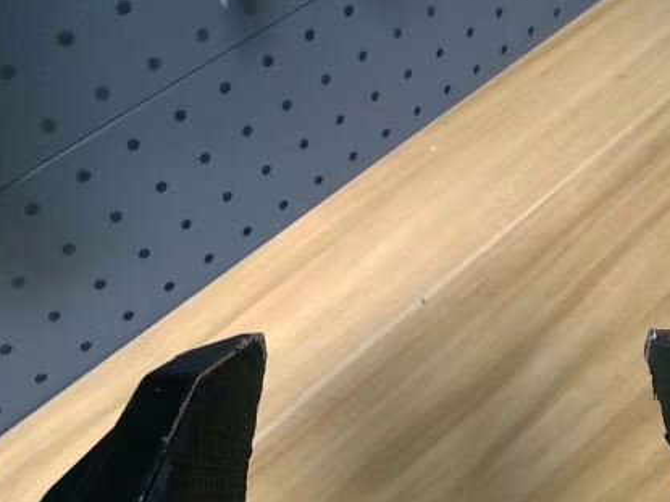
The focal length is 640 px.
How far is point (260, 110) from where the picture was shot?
334 millimetres

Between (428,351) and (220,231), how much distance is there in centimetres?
14.1

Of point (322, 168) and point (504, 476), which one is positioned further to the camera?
point (322, 168)

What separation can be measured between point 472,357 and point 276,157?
15.8 centimetres

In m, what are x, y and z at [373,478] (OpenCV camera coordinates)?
(0.015, 0.089, 0.241)

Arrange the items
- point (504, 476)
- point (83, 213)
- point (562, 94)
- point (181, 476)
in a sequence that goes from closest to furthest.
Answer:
point (181, 476), point (504, 476), point (83, 213), point (562, 94)

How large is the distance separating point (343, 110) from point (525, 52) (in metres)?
0.142

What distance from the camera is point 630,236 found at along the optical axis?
11.15 inches

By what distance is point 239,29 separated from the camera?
11.91 inches

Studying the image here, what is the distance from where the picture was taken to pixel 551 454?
22.5 cm

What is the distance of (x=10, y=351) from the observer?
32.1 cm

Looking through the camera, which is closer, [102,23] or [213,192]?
[102,23]

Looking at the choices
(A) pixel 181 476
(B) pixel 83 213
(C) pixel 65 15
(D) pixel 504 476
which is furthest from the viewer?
(B) pixel 83 213

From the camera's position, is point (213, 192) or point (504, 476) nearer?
point (504, 476)

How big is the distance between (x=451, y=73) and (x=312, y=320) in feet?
0.615

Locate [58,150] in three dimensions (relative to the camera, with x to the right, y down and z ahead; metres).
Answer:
(-0.117, -0.042, 0.288)

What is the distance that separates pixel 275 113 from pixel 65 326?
151 mm

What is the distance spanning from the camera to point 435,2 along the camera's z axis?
36.5 centimetres

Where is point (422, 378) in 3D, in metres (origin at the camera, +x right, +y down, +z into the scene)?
(0.037, 0.054, 0.266)

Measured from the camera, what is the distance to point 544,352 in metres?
0.256

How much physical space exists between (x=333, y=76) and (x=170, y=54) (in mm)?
93

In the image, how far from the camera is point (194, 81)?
304mm

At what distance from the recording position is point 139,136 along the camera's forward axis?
304 mm
